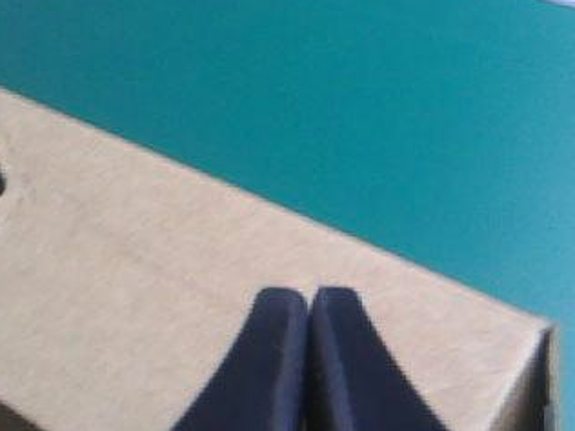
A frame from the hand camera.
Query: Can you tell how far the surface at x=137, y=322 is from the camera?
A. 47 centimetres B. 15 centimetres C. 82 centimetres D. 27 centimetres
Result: D. 27 centimetres
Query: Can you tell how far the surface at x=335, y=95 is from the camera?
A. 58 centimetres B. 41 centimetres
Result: A. 58 centimetres
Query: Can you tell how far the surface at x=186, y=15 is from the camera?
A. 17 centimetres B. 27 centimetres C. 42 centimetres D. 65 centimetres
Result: D. 65 centimetres
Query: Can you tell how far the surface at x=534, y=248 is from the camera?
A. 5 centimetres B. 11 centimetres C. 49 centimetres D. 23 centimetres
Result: C. 49 centimetres
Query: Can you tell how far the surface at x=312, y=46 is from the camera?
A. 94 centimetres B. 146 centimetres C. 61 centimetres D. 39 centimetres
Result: C. 61 centimetres
